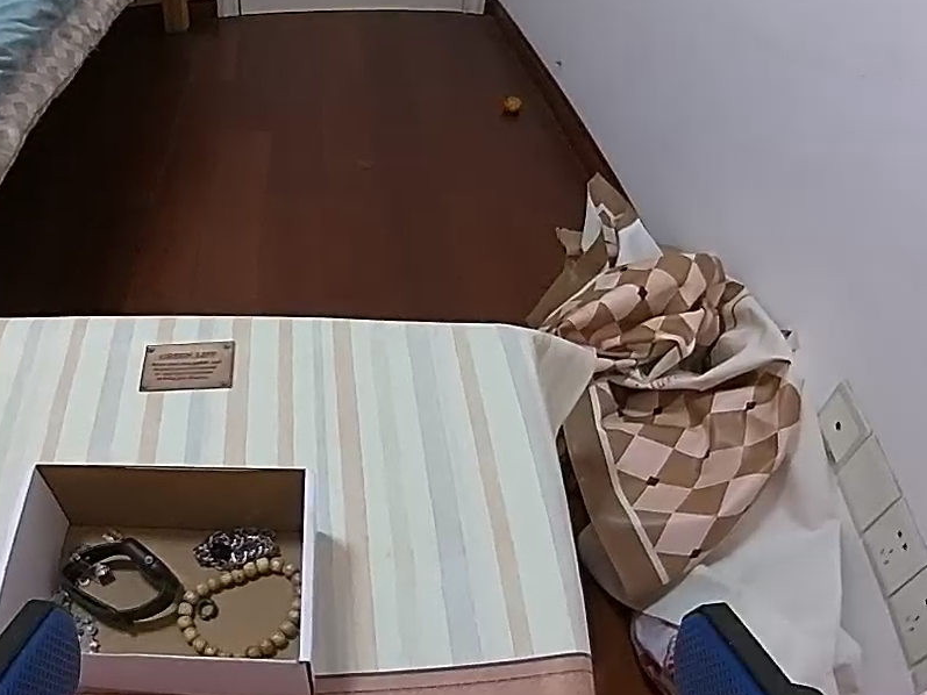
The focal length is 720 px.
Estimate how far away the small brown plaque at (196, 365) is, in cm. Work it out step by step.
Real size ≈ 7.4 cm
Endpoints: (143, 368), (234, 364)
Apparent size = √((234 - 143)² + (368 - 364)²) = 91 px
Depth = focal length · real size / apparent size = 720 · 7.4 / 91 = 58.5 cm
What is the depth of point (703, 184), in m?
1.075
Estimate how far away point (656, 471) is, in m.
0.817
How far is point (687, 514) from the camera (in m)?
0.761
